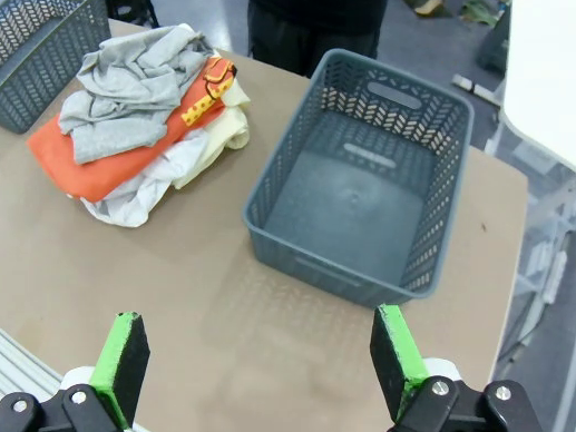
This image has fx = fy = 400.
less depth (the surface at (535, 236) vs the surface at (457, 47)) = The surface at (535, 236).
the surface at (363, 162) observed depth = 60.6 centimetres.
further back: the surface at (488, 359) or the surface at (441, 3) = The surface at (441, 3).
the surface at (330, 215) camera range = 56.6 centimetres.
